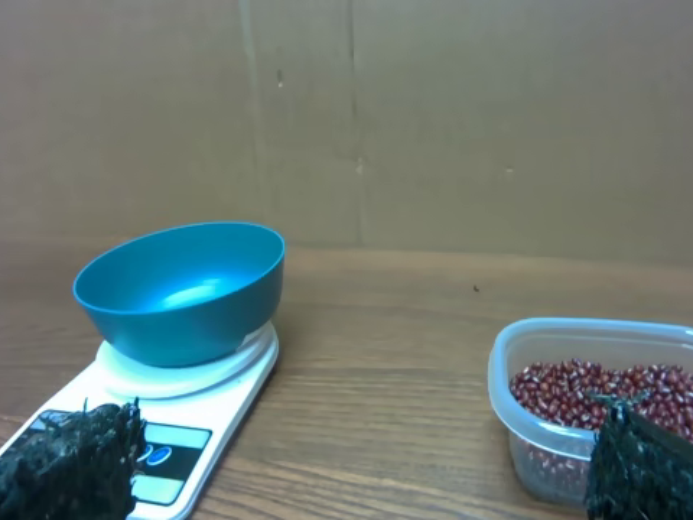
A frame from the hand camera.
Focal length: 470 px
Considering only the image's vertical axis, the way the blue bowl near (x=179, y=291) lies from the white scale near (x=195, y=397) is up.
Sideways direction for the blue bowl near (x=179, y=291) to reach alignment with the gripper, in image terms: right.
The correct sideways move for the gripper to avoid the white scale near (x=195, y=397) is to the right.
